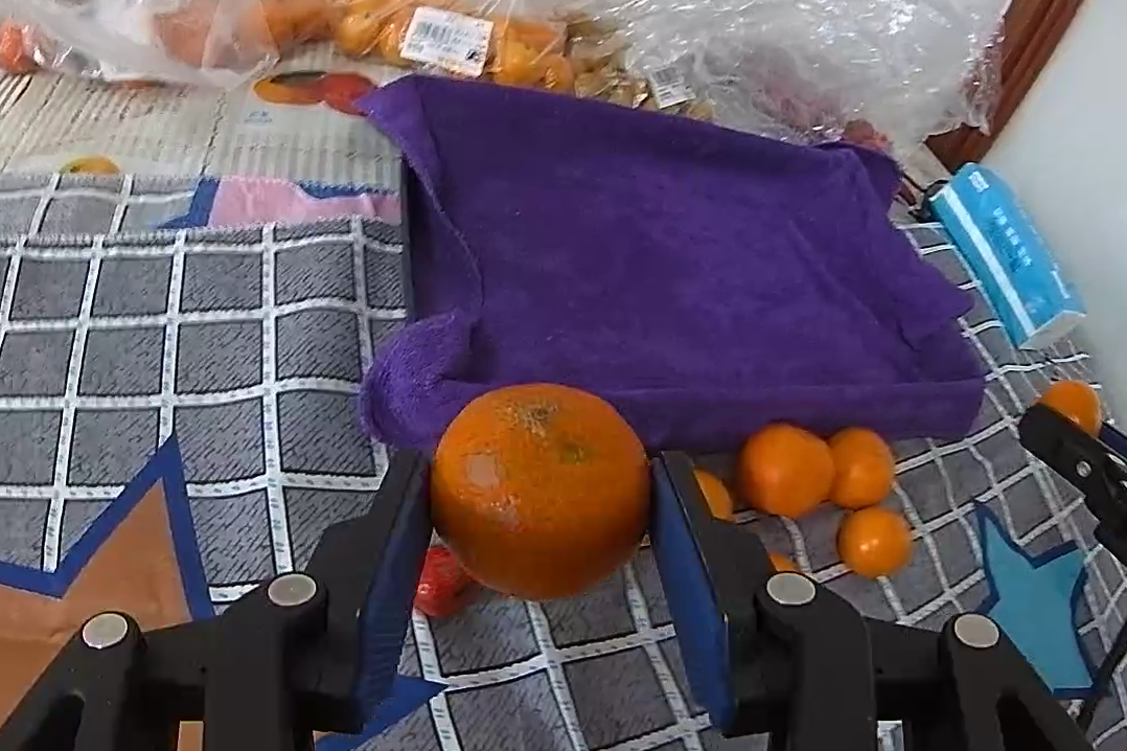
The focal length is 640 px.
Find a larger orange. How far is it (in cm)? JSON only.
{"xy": [541, 476], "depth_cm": 10.1}
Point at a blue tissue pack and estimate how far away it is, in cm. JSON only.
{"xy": [976, 207], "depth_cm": 44.1}
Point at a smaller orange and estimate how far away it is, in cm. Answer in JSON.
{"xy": [872, 543], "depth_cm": 24.0}
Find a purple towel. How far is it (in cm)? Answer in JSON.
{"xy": [720, 282], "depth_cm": 34.4}
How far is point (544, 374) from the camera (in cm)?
27.0
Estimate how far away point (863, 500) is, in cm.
25.9
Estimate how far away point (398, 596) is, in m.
0.083
